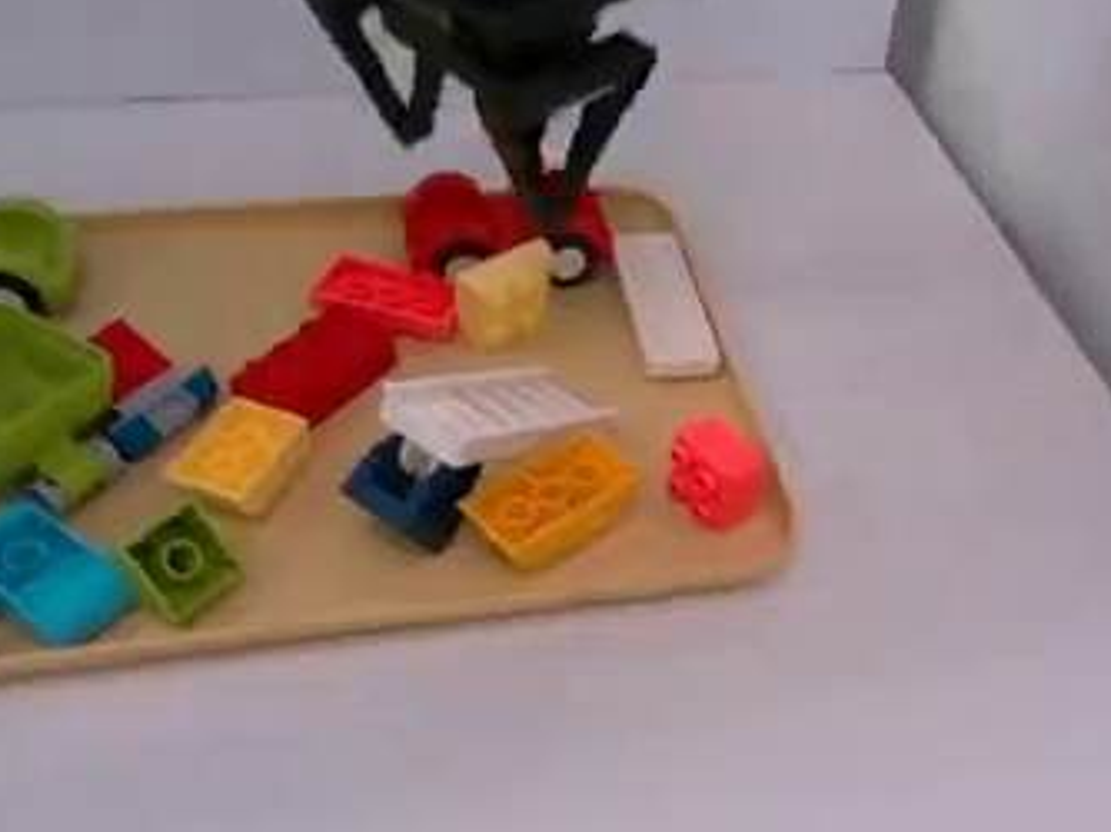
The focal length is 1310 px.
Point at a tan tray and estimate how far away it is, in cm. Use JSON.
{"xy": [211, 281], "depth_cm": 59.3}
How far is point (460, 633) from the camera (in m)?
0.473
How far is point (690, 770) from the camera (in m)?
0.443
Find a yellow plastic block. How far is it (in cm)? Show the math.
Location: (560, 500)
Edges: (490, 538), (627, 462)
Size in the image = √((627 - 490)² + (538 - 462)²) = 157 px
Physical size ≈ 6.2 cm
Distance from the camera = focal length · physical size / size in the image = 1310 · 6.2 / 157 = 51.7 cm
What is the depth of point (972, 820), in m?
0.442
